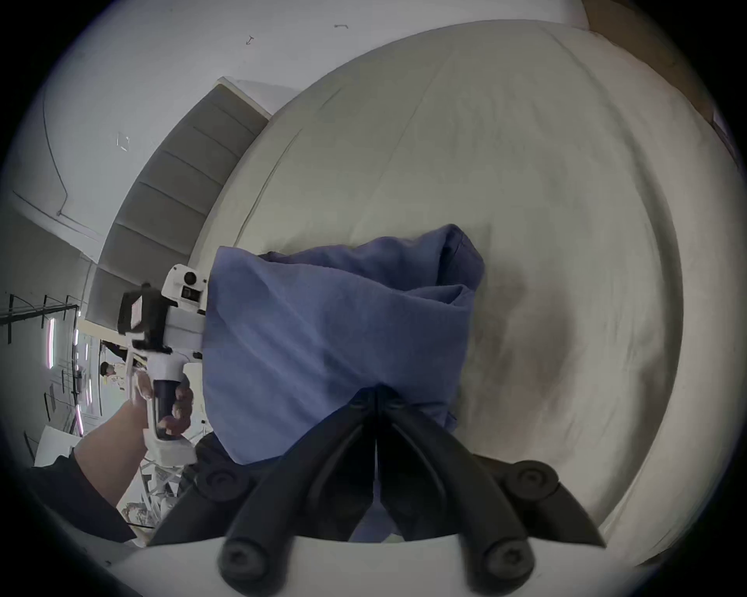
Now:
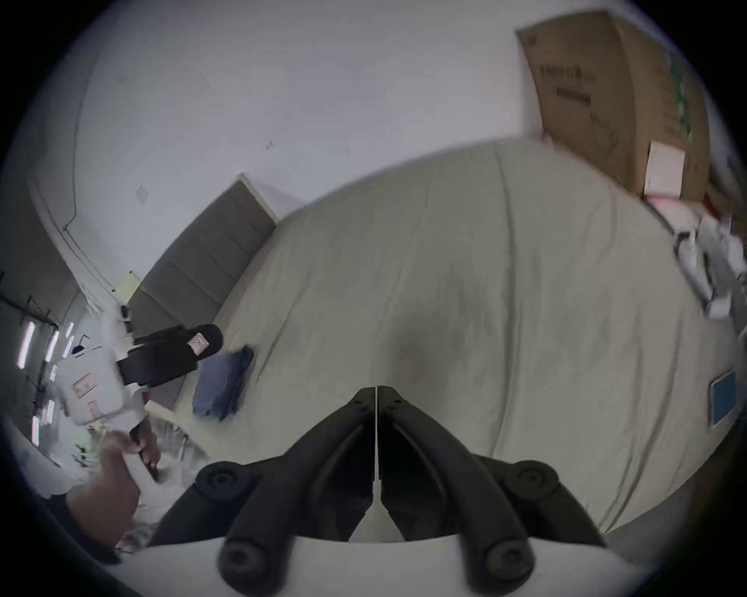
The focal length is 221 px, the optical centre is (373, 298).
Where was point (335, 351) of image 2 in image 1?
[305, 222]
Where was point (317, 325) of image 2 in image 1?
[288, 193]
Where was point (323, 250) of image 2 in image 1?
[312, 115]
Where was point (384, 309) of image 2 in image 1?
[390, 144]
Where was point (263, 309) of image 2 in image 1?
[238, 201]
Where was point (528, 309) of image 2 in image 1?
[648, 160]
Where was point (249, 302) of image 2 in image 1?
[229, 200]
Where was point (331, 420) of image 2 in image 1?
on the gripper
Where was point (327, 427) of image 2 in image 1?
on the gripper
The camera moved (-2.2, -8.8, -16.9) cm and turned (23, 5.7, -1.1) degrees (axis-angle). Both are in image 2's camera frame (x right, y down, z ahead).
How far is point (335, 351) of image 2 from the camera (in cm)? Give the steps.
In image 1: (305, 222)
Lens distortion: small
Without the rotation = (305, 222) rotated by (-23, -5.7, 1.1) degrees = (285, 311)
Disparity in x = 285 - 335 = -50 px
Pixels from centre = 285 - 373 = -88 px
Depth = (focal length * move right - pixels from centre * move ahead) / disparity = (221 * (-2.2) - (-88) * (-16.9)) / (-50) = (-486.2 - 1487.2) / (-50) = -1973.4 / (-50) = 39.5 cm
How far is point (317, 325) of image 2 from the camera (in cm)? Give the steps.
In image 1: (288, 193)
Lens distortion: too large to triangulate
Depth by eye ≈ 45.3 cm
